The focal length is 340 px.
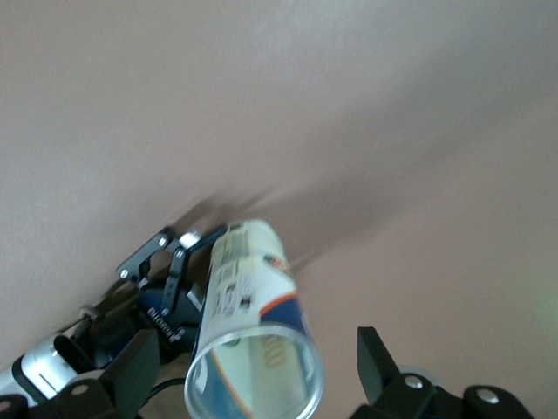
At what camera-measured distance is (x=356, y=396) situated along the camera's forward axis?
453mm

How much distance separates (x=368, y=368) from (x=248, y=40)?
303mm

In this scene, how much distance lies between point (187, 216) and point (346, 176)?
178 mm

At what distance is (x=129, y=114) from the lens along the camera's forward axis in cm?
32.8

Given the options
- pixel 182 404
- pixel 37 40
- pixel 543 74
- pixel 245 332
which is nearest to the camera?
pixel 245 332

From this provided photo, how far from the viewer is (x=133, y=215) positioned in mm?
355

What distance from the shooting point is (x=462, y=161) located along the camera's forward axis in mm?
380

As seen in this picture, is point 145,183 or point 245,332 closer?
point 245,332

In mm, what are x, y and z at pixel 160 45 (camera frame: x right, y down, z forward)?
(-113, -155, 315)

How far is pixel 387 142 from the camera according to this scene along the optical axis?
365 millimetres

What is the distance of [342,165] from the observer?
366 mm

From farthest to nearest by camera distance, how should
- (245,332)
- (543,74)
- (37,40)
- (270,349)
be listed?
(543,74) → (37,40) → (270,349) → (245,332)

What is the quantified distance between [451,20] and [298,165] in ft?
0.694

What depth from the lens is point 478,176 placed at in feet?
1.272

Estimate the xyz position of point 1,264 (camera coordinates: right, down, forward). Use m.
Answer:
(-0.295, 0.057, 0.352)

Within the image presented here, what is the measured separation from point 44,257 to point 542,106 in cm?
57.0

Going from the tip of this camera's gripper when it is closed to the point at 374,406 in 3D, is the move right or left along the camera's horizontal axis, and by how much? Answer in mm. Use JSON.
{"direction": "right", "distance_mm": 36}

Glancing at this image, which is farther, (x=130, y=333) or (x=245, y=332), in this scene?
(x=130, y=333)

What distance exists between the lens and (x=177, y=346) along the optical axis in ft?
1.063

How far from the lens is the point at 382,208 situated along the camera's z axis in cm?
38.5

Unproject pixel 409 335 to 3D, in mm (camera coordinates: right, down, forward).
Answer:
(167, 162, 436)

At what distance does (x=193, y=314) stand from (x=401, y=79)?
0.314m

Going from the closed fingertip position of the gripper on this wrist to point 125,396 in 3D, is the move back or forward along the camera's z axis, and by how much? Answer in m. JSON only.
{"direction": "back", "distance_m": 0.048}

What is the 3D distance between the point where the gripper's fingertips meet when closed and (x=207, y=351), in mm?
53

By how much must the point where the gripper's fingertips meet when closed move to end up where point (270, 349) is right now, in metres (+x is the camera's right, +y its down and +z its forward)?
(0.004, 0.030, 0.055)

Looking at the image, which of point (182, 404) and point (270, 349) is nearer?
point (270, 349)

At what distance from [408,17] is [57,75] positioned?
0.343 m
